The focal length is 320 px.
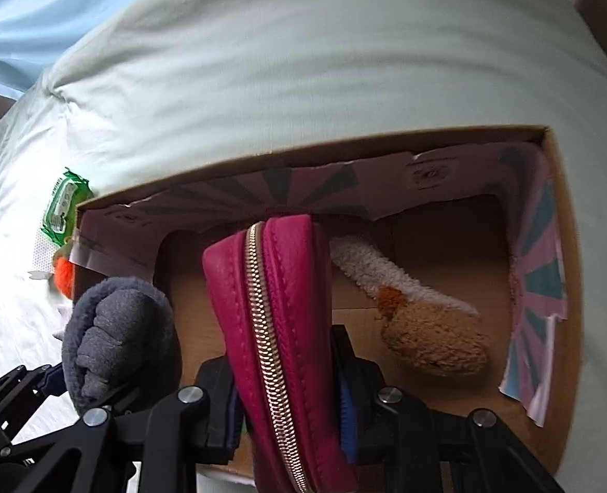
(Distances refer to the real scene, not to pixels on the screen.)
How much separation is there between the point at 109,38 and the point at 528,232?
538mm

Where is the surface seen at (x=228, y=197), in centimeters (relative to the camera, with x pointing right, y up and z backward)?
(-4.6, 3.0, -19.1)

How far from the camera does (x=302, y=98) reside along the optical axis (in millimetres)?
249

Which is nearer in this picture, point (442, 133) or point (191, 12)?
point (442, 133)

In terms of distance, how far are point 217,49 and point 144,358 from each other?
305 millimetres

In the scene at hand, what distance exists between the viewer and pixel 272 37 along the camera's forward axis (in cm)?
26.4

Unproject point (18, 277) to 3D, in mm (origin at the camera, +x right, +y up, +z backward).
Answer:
(-524, -56, -412)

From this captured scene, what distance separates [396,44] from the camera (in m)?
0.222

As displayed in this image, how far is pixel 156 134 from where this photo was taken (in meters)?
0.305

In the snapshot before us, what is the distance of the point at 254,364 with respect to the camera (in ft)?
0.261

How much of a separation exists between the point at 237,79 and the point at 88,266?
0.708ft

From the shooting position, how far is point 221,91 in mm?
279

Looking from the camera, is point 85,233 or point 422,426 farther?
point 85,233

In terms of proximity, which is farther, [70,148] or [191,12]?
[70,148]

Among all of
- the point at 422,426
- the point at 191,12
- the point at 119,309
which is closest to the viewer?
the point at 422,426

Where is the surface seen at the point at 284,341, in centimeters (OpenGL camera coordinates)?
(-0.5, -2.4, -7.9)

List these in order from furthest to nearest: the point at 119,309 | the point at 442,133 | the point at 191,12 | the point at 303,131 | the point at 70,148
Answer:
the point at 70,148 > the point at 191,12 > the point at 303,131 > the point at 119,309 > the point at 442,133

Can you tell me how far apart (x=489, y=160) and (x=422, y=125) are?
0.091 meters

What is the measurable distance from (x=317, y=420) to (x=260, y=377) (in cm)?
2.0

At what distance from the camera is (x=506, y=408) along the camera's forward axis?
0.161 m

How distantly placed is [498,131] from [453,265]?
10.2cm

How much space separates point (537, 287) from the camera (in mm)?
126

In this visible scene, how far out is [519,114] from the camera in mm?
186
